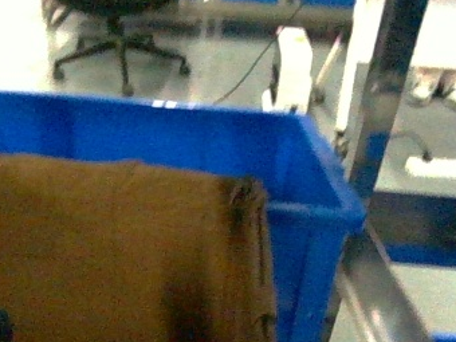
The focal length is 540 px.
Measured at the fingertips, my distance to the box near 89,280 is 31.9 centimetres.
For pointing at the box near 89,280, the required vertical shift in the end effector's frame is down.
